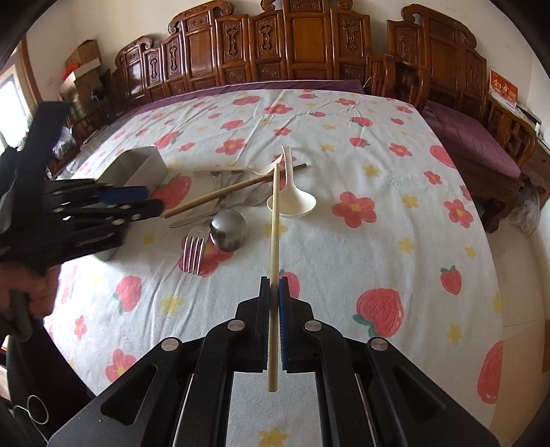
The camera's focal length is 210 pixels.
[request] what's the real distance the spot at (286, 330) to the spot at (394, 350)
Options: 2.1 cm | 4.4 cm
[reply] 4.4 cm
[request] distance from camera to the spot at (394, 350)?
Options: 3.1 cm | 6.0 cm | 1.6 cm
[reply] 6.0 cm
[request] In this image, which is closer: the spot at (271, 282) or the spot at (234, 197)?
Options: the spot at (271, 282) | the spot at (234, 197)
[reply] the spot at (271, 282)
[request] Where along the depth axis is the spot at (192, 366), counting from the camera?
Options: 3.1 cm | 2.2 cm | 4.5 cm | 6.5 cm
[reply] 6.5 cm
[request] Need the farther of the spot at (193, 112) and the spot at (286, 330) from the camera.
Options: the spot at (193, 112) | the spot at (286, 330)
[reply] the spot at (193, 112)
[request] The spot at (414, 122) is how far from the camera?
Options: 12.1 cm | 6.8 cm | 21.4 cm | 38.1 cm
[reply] 38.1 cm
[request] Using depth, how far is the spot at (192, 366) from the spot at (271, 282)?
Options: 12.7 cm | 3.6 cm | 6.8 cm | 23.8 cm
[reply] 6.8 cm
